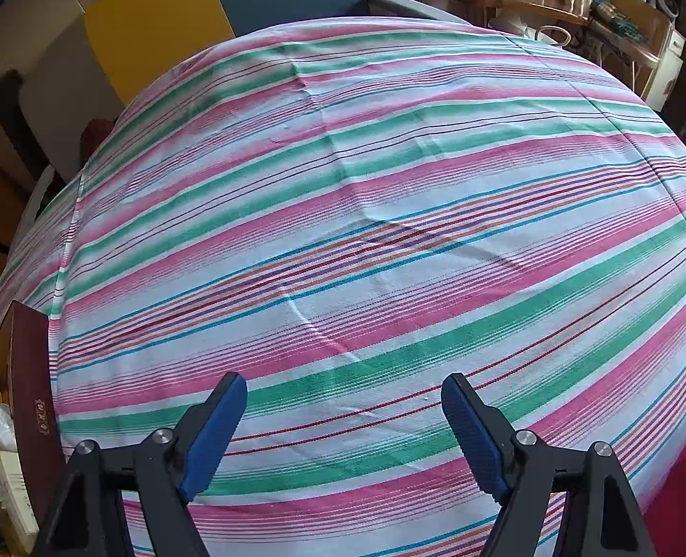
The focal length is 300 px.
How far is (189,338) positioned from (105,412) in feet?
0.344

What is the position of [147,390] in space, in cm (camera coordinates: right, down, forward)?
(-13.2, 7.4, 15.8)

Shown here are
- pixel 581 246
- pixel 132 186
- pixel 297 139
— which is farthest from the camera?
pixel 132 186

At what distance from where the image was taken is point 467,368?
0.445 feet

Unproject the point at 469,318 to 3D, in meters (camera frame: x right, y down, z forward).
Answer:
(0.068, 0.021, 0.147)

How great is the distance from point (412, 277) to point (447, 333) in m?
0.037

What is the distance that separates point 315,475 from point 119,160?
417mm

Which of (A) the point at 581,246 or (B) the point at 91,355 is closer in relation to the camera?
(A) the point at 581,246

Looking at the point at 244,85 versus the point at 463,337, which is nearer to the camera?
the point at 463,337

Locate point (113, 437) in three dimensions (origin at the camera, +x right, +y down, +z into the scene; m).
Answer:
(-0.168, 0.113, 0.144)

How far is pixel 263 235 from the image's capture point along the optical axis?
0.194 m

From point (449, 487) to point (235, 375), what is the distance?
11.2cm

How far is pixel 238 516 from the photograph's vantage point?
11.6cm

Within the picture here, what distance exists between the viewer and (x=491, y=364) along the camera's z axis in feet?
0.439

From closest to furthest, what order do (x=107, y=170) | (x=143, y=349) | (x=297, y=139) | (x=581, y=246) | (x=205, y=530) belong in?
(x=205, y=530), (x=581, y=246), (x=143, y=349), (x=297, y=139), (x=107, y=170)

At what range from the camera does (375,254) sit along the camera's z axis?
174 millimetres

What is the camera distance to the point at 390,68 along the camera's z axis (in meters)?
0.267

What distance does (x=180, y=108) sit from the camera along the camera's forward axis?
275 millimetres

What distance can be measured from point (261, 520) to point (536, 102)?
0.409m

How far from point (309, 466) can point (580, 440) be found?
14.6 centimetres

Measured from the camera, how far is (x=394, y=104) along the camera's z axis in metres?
0.235

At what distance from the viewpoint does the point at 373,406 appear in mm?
136

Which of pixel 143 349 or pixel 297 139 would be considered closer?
pixel 143 349
